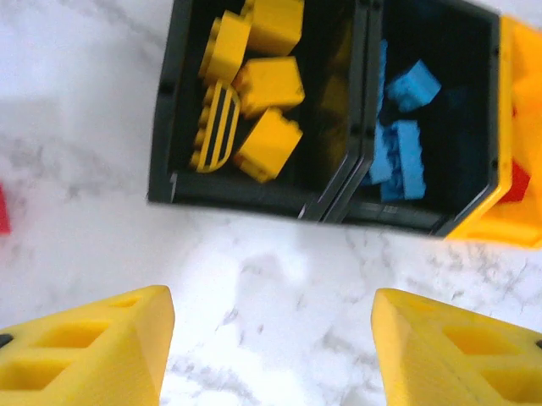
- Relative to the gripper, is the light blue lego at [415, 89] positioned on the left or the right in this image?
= right
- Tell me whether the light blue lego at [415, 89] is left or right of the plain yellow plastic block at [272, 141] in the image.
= right
